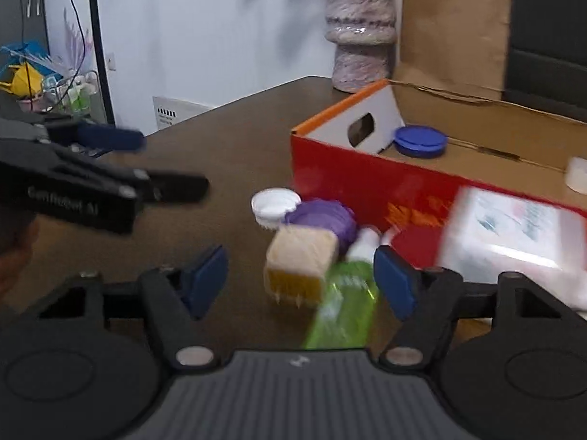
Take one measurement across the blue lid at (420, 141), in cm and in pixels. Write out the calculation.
Real size ≈ 6.6 cm
Endpoints: (393, 139), (447, 144)
Size in the image = sqrt((447 - 393)^2 + (144 - 139)^2) = 54 px
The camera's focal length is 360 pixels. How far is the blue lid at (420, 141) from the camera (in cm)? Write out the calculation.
Distance = focal length * real size / size in the image = 360 * 6.6 / 54 = 44.0 cm
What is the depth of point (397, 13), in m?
0.616
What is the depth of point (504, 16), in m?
0.458
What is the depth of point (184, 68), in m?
1.106
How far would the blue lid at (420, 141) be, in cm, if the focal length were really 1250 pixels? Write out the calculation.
Distance = focal length * real size / size in the image = 1250 * 6.6 / 54 = 152.8 cm
